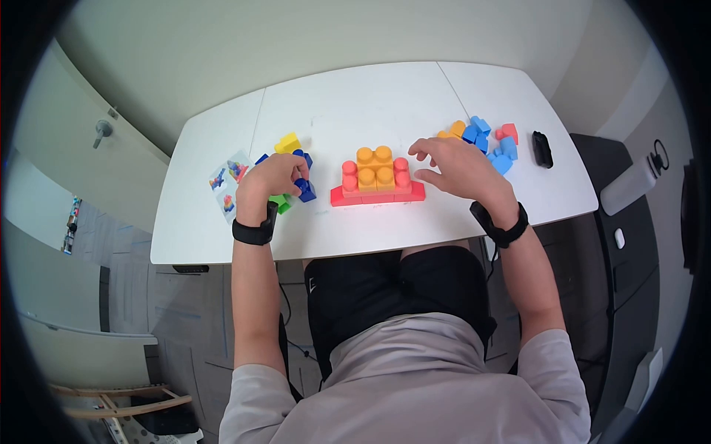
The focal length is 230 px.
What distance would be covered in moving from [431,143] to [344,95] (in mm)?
411

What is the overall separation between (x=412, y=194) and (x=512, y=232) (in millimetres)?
227

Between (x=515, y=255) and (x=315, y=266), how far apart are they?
446mm

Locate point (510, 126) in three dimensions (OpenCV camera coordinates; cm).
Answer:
(41.3, -23.5, 45.4)

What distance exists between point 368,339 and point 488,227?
0.289 metres

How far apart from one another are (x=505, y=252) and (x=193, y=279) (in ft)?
5.280

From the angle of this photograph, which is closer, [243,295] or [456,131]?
[243,295]

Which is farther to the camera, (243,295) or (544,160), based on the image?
(544,160)

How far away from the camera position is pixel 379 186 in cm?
40.2

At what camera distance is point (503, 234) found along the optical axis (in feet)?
0.858

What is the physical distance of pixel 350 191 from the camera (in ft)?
1.396

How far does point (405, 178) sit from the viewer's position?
39.7cm

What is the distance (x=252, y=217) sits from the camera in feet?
1.020

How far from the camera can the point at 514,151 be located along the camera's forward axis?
1.373ft

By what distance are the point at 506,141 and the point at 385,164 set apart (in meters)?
0.315

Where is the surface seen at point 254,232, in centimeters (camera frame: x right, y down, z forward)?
(-14.3, 2.3, 31.4)

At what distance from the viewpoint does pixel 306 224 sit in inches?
18.49

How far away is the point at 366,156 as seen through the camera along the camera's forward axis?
38.3cm

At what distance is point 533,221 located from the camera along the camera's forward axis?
17.17 inches

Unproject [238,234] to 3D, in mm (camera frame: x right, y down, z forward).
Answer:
(-175, 27, 321)

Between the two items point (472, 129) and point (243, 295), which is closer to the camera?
point (243, 295)
